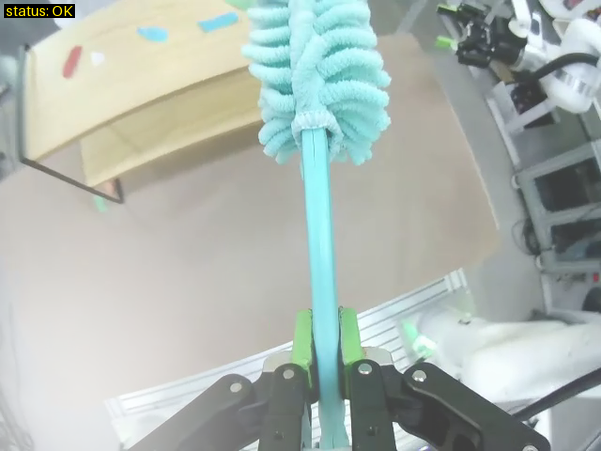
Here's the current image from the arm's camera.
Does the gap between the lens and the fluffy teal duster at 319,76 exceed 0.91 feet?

no

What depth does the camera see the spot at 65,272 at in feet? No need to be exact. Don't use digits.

two feet

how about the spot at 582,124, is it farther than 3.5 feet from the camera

yes

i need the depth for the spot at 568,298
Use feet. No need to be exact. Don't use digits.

six feet

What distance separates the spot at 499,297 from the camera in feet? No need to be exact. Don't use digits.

six feet

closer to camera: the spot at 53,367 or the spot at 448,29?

the spot at 53,367

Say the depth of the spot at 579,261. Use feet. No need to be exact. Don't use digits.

five feet

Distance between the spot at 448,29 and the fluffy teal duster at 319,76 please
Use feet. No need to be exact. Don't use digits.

seven feet

